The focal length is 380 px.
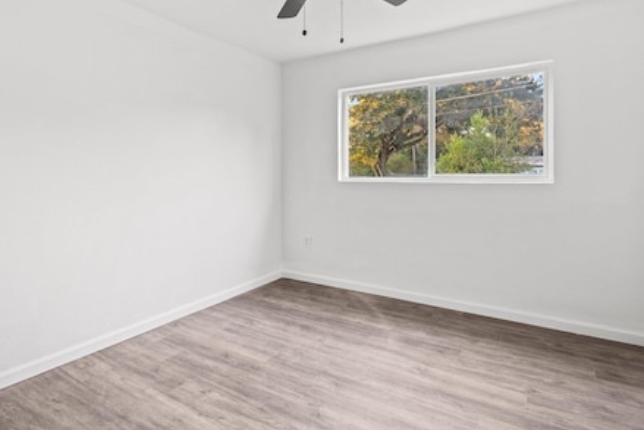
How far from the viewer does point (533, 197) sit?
2989mm

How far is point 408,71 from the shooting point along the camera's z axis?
339cm

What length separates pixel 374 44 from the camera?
3508 mm

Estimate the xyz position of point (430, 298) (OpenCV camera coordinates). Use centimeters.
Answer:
(94, 71, 350)

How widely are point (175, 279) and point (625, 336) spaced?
129 inches

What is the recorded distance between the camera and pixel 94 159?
2470 millimetres

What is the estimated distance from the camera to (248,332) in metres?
2.92

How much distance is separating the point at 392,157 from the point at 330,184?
0.68 metres

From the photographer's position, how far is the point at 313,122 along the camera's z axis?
399 centimetres

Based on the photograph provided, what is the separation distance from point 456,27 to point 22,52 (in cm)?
307

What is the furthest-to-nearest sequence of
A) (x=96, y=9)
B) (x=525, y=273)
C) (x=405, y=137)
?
(x=405, y=137)
(x=525, y=273)
(x=96, y=9)

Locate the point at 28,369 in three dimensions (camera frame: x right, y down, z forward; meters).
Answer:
(-1.69, 0.87, 2.24)

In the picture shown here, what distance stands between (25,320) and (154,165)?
1.26m

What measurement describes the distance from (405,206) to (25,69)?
2.97 metres

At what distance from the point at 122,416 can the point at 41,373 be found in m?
0.76

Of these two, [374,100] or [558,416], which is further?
[374,100]

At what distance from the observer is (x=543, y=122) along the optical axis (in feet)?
9.78

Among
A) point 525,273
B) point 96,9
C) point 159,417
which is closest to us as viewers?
point 159,417

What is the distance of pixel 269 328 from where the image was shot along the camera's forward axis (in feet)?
9.88

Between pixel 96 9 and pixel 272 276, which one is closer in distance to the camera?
pixel 96 9

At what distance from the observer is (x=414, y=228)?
352 cm

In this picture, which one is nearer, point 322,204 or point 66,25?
point 66,25

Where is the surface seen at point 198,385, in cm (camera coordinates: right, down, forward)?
(-70, 93, 223)
